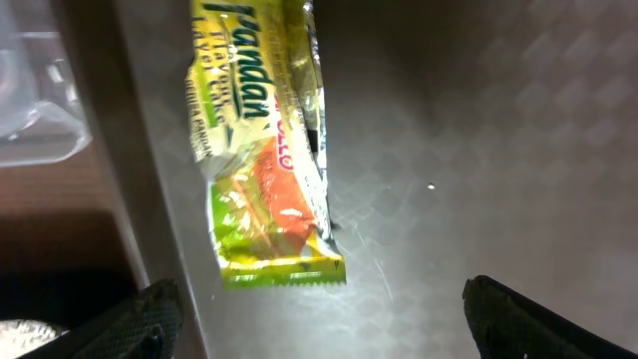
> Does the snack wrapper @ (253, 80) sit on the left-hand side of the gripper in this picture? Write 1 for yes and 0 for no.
1
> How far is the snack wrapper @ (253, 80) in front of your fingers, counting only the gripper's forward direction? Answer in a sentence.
Looking down the gripper's axis, the fingertips are behind the snack wrapper @ (253, 80) by 53 millimetres.
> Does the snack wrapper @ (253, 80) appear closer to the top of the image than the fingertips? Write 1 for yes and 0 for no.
1.
